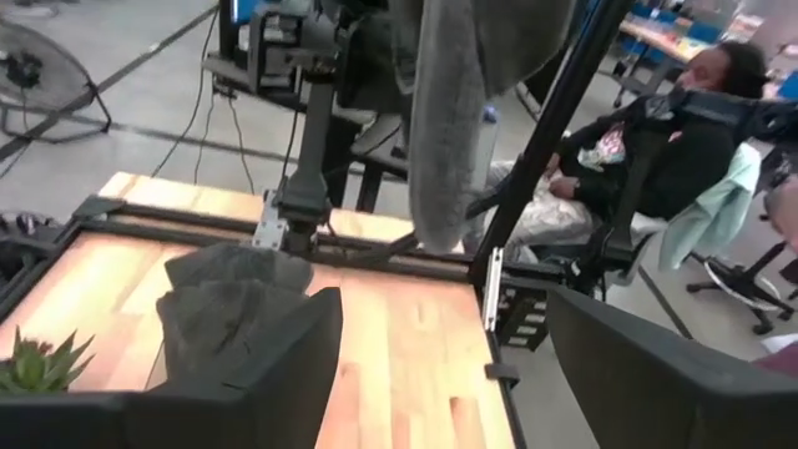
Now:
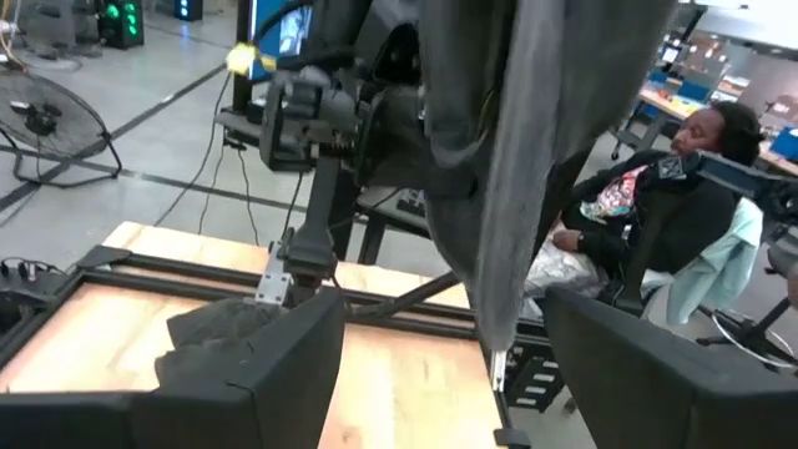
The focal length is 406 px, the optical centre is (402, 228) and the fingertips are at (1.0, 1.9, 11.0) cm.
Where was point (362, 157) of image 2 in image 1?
[343, 83]
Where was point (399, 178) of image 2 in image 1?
[378, 102]
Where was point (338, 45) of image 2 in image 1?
out of view
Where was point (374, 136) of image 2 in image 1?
[353, 63]
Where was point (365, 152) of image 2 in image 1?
[346, 79]
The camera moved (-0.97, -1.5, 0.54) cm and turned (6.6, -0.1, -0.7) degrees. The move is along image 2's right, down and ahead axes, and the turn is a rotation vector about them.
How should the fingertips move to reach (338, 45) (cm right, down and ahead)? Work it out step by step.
In image 1: out of view, so can't triangulate
Depth by eye ≈ 31.0 cm
Right of the camera = (x - centre x) · depth / focal length = (338 - 402) · 31.0 / 406 = -4.9 cm
Down from the camera = (y - centre y) · depth / focal length = (45 - 228) · 31.0 / 406 = -14.0 cm
Offset = (right, down, depth) - fingertips = (-4.9, -14.0, 31.0) - (1.0, 1.9, 11.0) = (-5.9, -15.9, 20.0) cm
Between the fingers? no
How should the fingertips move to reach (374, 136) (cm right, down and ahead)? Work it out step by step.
In image 1: (353, 63)
Lens distortion: small
Without the rotation = (353, 63) rotated by (-6.6, 0.1, 0.7) degrees = (357, 115)
Disparity in y = 115 - 136 = -21 px
Pixels from centre = 115 - 228 = -113 px
Depth = (focal length · move down - pixels from centre · move ahead) / disparity = (406 · (-1.5) - (-113) · 0.54) / (-21) = (-609 - (-61.02)) / (-21) = -547.98 / (-21) = 26.1 cm
Right of the camera = (x - centre x) · depth / focal length = (374 - 402) · 26.1 / 406 = -1.8 cm
Down from the camera = (y - centre y) · depth / focal length = (136 - 228) · 26.1 / 406 = -5.9 cm
Offset = (right, down, depth) - fingertips = (-1.8, -5.9, 26.1) - (1.0, 1.9, 11.0) = (-2.8, -7.8, 15.1) cm
Between the fingers? no
